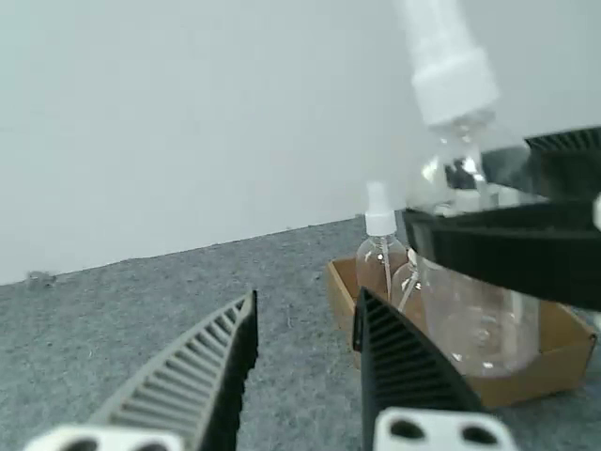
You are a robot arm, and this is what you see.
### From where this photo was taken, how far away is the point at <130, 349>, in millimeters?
362 millimeters

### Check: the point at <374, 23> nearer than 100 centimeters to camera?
Yes

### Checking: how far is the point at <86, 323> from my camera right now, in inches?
15.5 inches

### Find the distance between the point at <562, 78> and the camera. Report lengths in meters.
0.529 meters

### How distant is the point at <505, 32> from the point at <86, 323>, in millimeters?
541 millimeters

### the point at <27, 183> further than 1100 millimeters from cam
No

